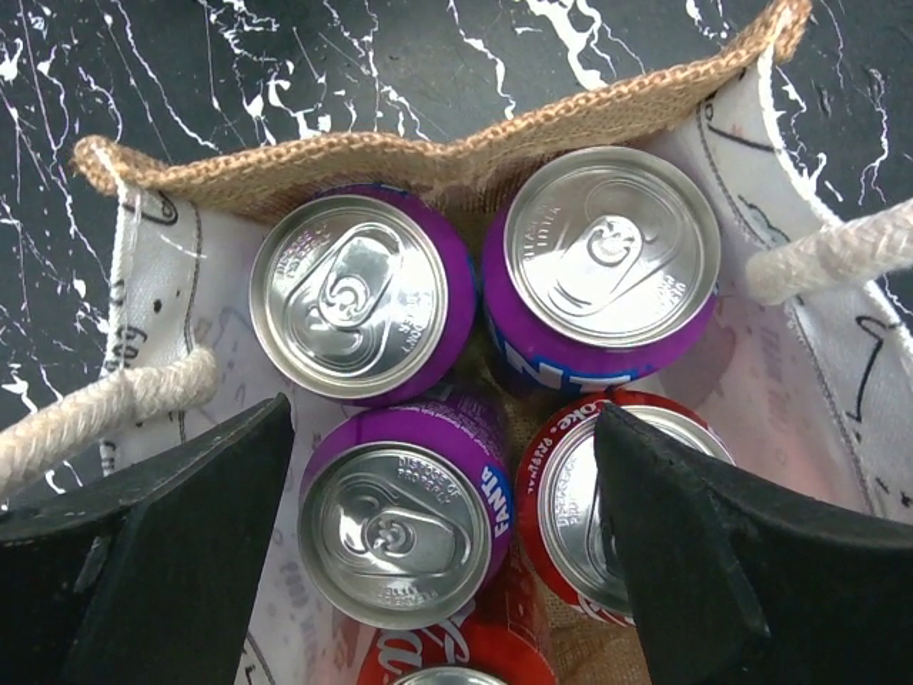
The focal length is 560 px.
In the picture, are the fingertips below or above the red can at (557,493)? above
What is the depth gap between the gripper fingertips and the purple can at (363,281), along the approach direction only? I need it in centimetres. 2.6 centimetres
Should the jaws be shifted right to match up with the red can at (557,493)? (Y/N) Y
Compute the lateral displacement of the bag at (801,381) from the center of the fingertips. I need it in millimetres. right by 85 millimetres
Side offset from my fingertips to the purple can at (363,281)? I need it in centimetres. left by 2.0 centimetres
